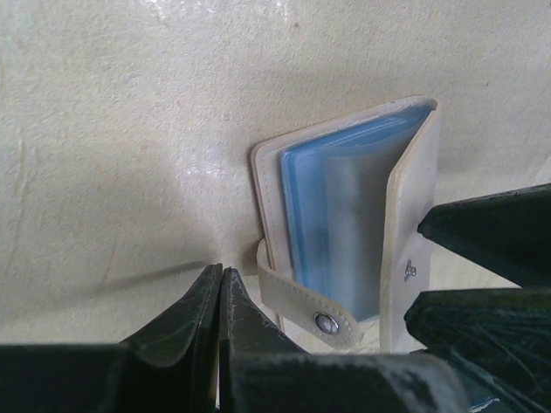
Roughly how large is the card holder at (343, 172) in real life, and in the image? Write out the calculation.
Real size ≈ 9.0 cm
Edges: (333, 346), (347, 116)
Size in pixels = √((347 − 333)² + (346 − 116)²) = 230 px
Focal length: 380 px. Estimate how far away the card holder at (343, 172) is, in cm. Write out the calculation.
Distance from the camera = focal length × real size / size in pixels = 380 × 9.0 / 230 = 14.9 cm
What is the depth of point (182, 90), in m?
0.126
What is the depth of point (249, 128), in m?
0.140
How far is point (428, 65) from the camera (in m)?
0.157
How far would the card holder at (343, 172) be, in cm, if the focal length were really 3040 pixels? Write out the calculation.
Distance from the camera = focal length × real size / size in pixels = 3040 × 9.0 / 230 = 119.0 cm
